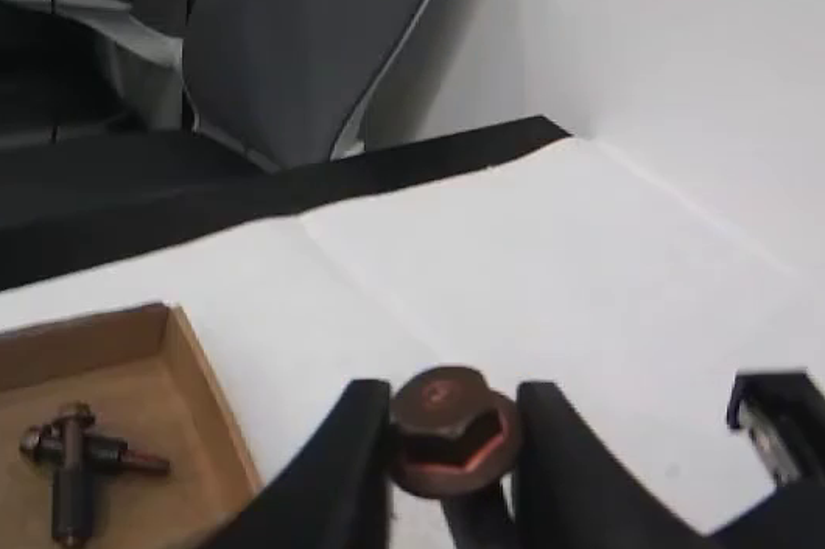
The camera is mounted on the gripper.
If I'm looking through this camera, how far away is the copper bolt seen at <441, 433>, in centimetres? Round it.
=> 10 centimetres
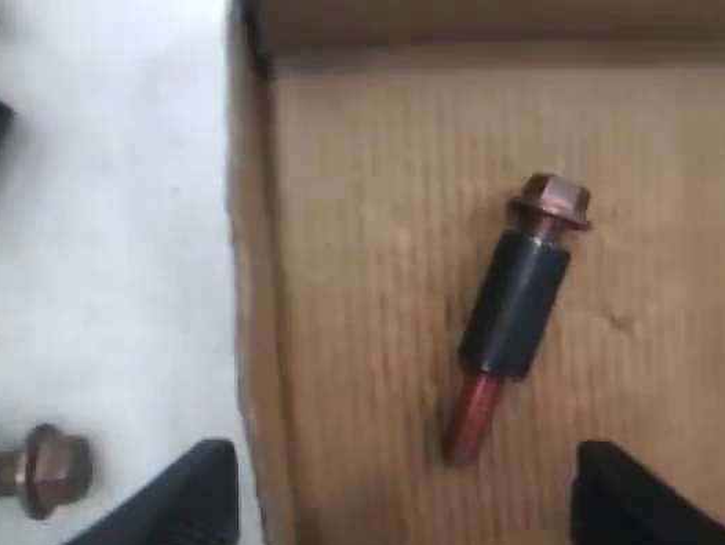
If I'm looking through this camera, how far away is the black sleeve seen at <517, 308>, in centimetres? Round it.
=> 16 centimetres
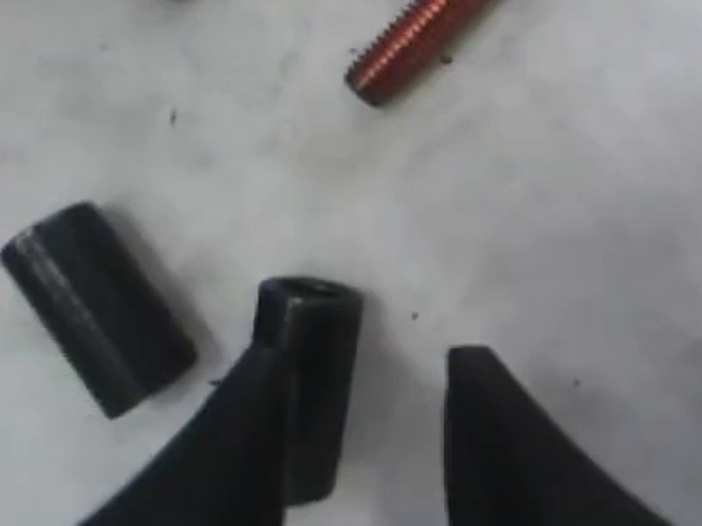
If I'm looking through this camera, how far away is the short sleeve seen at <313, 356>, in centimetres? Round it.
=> 14 centimetres
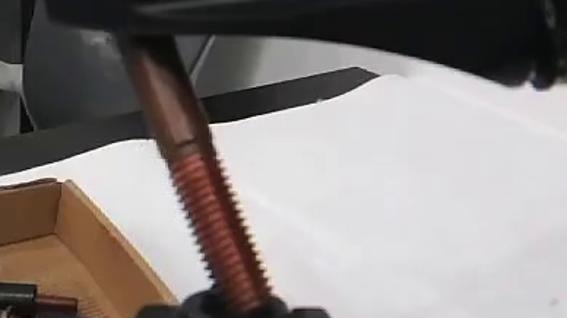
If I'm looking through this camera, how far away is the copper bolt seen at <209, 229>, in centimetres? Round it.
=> 11 centimetres
